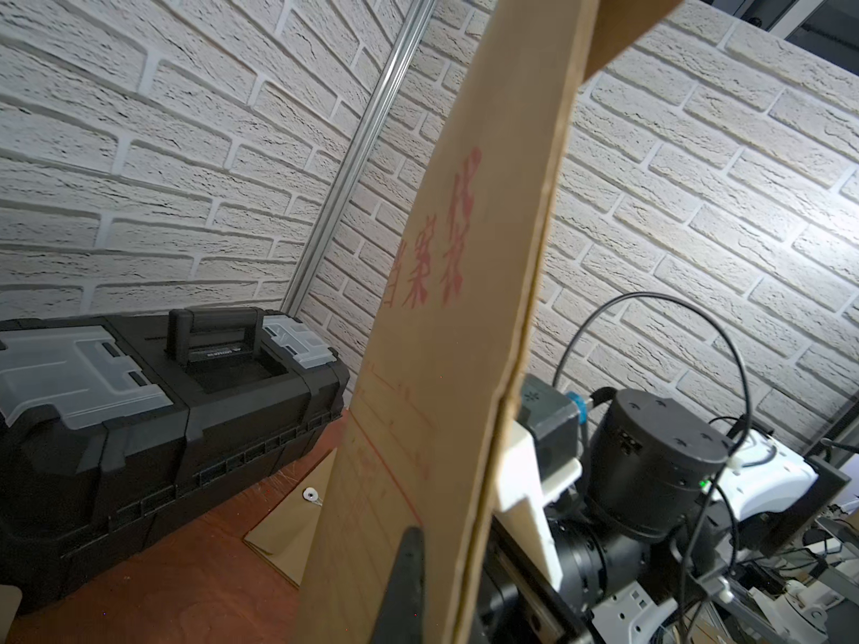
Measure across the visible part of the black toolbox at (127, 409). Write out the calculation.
True span ≈ 24.5 cm
Edge pixels: (74, 318), (192, 518)
Span in pixels = √((192 − 74)² + (518 − 318)²) = 232 px
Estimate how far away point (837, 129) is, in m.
0.555
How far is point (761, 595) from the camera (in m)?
1.100
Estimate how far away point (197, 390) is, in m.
0.384
